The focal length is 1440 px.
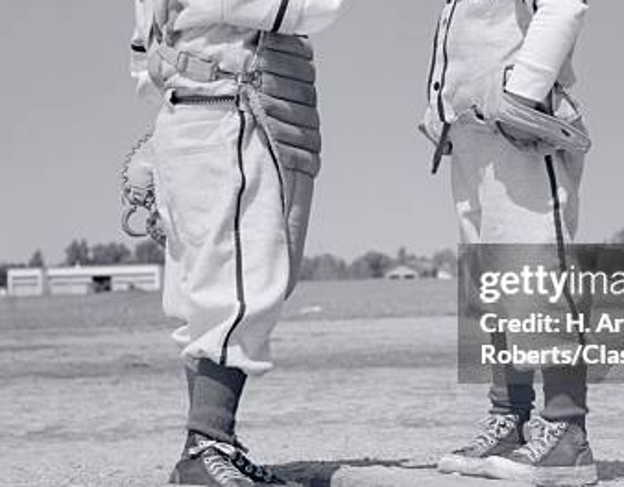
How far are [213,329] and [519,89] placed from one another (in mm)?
928

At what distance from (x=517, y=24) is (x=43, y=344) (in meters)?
9.83

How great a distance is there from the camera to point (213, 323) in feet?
11.2

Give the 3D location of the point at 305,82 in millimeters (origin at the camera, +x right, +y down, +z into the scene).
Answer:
(-16, -406, 3599)

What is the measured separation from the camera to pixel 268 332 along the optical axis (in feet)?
11.3

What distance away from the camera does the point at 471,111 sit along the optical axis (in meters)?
3.63

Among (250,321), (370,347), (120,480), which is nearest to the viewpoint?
(250,321)

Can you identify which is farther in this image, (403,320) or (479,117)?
(403,320)

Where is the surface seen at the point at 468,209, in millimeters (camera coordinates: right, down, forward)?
(411, -90, 3781)

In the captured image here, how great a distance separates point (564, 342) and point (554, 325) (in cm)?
5

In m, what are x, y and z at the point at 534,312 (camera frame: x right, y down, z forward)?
(0.55, 0.17, 3.55)

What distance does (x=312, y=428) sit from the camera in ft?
18.1

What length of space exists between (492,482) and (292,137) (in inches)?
37.8

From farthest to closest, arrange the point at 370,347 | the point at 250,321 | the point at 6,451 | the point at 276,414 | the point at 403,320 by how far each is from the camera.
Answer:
the point at 403,320
the point at 370,347
the point at 276,414
the point at 6,451
the point at 250,321

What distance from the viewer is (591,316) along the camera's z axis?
12.1ft

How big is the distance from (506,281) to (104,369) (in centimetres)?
591

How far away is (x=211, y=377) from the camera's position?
3477mm

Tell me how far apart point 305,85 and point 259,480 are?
98cm

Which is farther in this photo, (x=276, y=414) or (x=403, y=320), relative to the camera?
(x=403, y=320)

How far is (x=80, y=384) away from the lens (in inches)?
313

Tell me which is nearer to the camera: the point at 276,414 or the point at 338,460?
the point at 338,460

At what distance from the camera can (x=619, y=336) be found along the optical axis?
456 cm

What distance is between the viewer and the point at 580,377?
11.9ft
